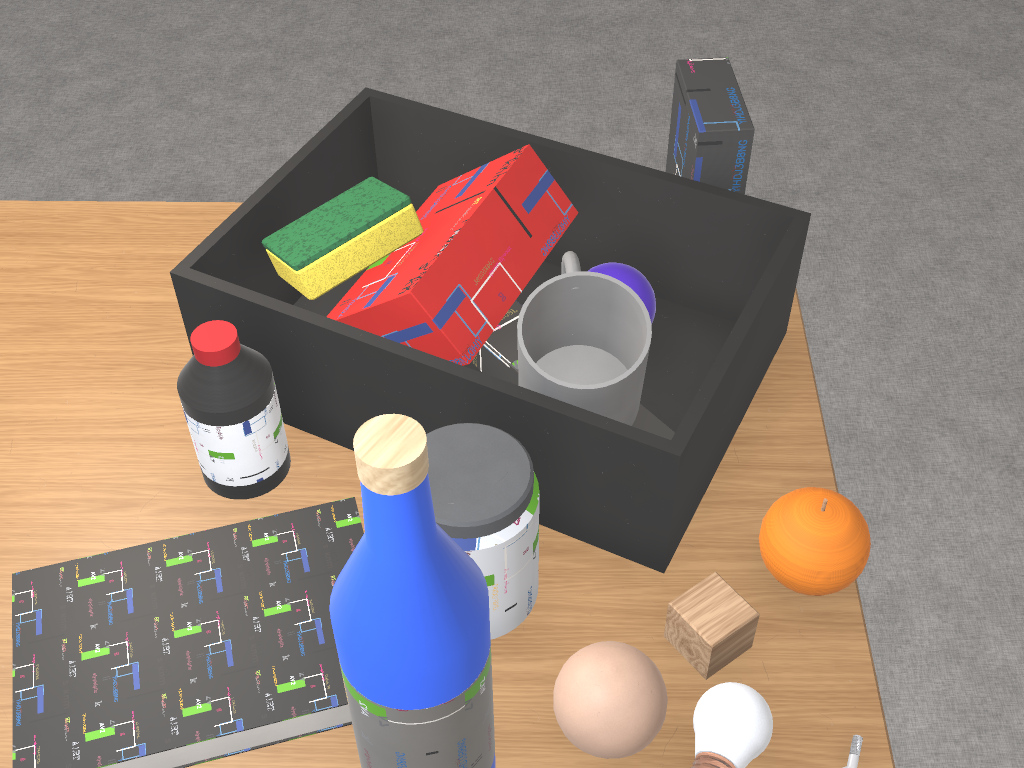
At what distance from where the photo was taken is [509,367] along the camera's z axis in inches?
35.62

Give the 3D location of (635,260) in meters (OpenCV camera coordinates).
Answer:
(0.100, -0.100, 0.990)

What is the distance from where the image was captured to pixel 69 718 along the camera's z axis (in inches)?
28.40

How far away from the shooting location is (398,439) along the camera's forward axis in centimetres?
50.3

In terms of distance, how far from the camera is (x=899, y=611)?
5.227 ft

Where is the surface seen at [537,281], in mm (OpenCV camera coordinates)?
(21, -85, 1021)

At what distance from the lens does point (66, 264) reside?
3.432 feet

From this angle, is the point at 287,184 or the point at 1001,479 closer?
the point at 287,184

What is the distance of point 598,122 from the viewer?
7.781 ft

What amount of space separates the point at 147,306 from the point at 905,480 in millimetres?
1150

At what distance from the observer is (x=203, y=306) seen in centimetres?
86.3

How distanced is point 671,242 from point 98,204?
1.706 feet

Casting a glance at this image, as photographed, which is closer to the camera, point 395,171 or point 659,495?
point 659,495

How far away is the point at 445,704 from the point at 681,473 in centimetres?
23.7

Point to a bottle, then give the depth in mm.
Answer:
(233, 414), 805 mm

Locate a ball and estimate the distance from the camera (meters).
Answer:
[610, 700], 0.685 meters

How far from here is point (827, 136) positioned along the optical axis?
7.651ft

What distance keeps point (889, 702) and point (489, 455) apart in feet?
3.19
